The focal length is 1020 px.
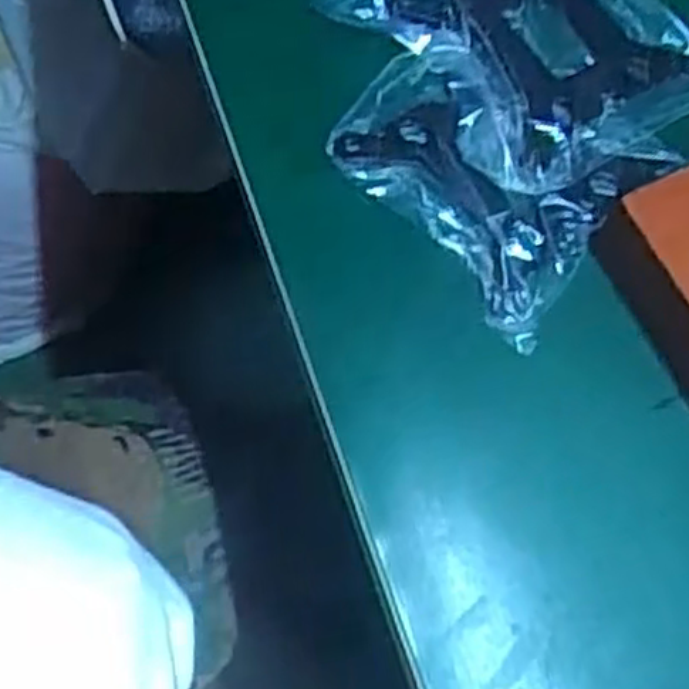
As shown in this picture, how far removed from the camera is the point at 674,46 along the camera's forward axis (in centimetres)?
37.7

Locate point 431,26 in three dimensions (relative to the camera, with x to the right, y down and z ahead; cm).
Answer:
(3.1, -11.4, 36.4)

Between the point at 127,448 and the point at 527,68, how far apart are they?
256mm

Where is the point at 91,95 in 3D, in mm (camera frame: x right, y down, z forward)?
(-200, -197, 805)

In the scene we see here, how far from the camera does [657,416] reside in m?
0.329

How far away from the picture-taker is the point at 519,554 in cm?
31.6

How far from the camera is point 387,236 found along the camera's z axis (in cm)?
34.9

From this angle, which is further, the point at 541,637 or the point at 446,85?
the point at 446,85

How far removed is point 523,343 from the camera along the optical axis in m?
0.333

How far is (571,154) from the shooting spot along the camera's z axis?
35.4cm

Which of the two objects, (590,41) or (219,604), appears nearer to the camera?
(590,41)

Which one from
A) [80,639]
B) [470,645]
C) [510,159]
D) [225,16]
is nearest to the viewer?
[80,639]

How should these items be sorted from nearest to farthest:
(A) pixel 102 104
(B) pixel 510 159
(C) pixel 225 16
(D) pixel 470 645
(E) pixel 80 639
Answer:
1. (E) pixel 80 639
2. (D) pixel 470 645
3. (B) pixel 510 159
4. (C) pixel 225 16
5. (A) pixel 102 104

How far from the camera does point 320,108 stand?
359 mm

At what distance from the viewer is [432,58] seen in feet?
1.186

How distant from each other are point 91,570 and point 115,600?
0.010 m

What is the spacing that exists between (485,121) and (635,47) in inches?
2.77

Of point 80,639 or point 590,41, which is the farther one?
point 590,41

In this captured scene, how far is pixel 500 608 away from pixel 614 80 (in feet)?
0.631

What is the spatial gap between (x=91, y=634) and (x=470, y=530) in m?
0.117

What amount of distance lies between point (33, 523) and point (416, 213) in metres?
0.158

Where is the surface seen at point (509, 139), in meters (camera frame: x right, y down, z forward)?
(0.057, -0.071, 0.354)

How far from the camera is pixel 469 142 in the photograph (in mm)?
353
